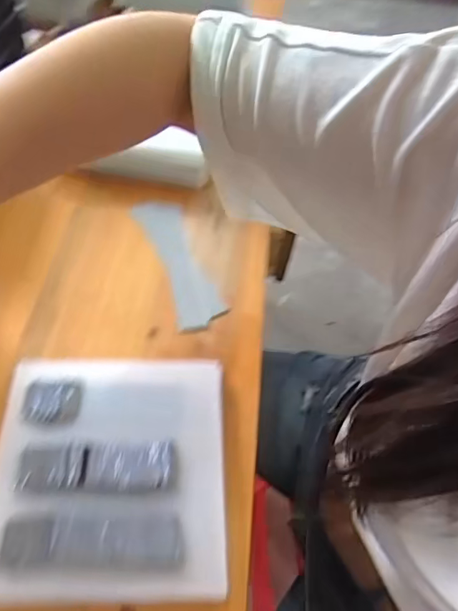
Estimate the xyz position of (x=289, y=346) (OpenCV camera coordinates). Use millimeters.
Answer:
(173, 117, 1372)

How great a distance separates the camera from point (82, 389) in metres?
0.35

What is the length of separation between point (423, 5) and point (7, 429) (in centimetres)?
255.0

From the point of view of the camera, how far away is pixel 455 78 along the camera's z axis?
22.2 cm

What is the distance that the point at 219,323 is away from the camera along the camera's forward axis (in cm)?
41.8

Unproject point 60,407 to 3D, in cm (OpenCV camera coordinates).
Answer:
(-12.7, 7.6, 34.3)

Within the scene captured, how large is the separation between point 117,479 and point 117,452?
0.02 m

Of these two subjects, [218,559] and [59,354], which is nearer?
[218,559]

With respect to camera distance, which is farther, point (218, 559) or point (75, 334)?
point (75, 334)

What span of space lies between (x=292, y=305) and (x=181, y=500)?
1.10m

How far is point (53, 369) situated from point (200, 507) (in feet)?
0.51

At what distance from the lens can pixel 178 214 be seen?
19.71 inches

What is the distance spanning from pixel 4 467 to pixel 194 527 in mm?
138

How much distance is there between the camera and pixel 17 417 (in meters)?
0.33

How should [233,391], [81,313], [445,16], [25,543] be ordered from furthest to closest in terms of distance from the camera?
[445,16], [81,313], [233,391], [25,543]

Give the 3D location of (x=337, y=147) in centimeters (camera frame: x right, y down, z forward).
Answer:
(6.3, -9.3, 27.6)

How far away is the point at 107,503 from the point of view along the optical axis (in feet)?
1.02

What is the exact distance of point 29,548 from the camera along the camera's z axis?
290 millimetres

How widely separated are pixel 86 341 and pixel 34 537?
163mm

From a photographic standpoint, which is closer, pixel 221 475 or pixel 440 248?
pixel 440 248

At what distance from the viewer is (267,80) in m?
0.27

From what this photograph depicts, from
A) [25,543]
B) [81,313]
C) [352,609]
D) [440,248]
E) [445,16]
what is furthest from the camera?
[445,16]

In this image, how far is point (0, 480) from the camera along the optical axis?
313mm
